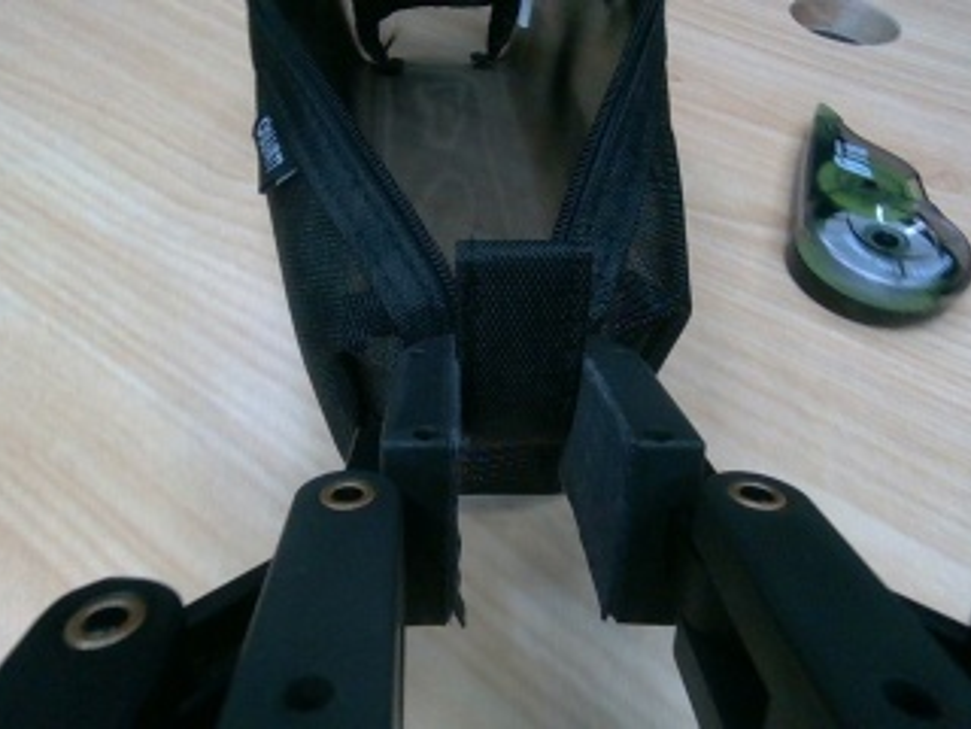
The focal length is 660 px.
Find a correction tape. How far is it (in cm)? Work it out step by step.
Position in the image: (881, 250)
Edges: (799, 187), (950, 294)
Size in pixels = √((950 − 799)² + (294 − 187)²) = 185 px
True size ≈ 5.5 cm
Distance from the camera = focal length × true size ÷ size in pixels = 660 × 5.5 ÷ 185 = 19.6 cm
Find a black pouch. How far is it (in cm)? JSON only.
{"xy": [474, 186], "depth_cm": 22.1}
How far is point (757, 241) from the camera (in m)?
0.214
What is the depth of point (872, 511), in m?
0.157
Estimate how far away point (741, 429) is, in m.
0.170
